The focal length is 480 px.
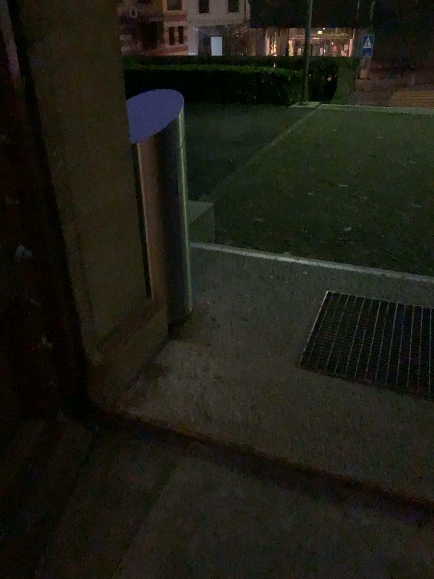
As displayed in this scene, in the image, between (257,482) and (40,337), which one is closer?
(40,337)

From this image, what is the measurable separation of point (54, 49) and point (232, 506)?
4.69ft

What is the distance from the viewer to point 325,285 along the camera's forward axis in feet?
8.92

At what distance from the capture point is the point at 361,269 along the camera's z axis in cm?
285

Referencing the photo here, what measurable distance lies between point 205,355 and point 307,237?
2.49 metres

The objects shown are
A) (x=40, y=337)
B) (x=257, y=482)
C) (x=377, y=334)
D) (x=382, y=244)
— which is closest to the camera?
(x=40, y=337)

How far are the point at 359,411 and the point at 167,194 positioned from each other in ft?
3.81

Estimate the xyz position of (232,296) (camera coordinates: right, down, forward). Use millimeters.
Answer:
(92, 71, 2629)

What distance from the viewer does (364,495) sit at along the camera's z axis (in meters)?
1.50

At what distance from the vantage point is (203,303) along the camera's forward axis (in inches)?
101

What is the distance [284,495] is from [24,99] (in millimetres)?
1376

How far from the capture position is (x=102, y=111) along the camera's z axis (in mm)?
1579

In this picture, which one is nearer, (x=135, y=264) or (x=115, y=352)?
(x=115, y=352)

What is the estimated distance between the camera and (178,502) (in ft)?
4.94

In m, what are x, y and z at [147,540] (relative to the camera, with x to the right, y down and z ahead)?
(-0.20, 0.74, 1.39)

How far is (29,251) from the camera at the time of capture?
4.30 feet

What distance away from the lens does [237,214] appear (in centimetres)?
480

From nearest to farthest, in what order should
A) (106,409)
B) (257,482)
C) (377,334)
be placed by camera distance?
(257,482)
(106,409)
(377,334)

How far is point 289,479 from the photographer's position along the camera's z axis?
1560 mm

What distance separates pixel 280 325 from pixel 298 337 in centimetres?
12

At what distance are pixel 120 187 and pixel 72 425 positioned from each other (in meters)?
0.85

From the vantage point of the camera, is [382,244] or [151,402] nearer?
[151,402]

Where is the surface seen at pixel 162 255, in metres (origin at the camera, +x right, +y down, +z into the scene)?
(-0.24, -0.12, 2.13)
